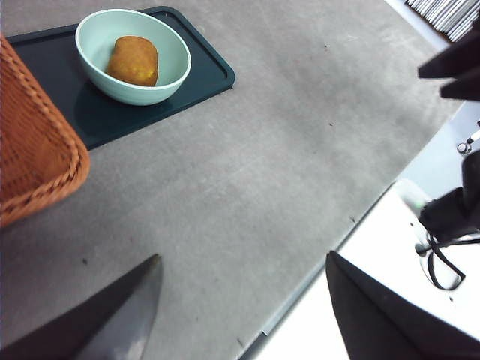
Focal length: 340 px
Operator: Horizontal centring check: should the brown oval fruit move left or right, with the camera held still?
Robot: right
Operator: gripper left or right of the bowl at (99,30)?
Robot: right
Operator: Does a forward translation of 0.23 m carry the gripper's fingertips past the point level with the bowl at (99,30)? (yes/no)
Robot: no
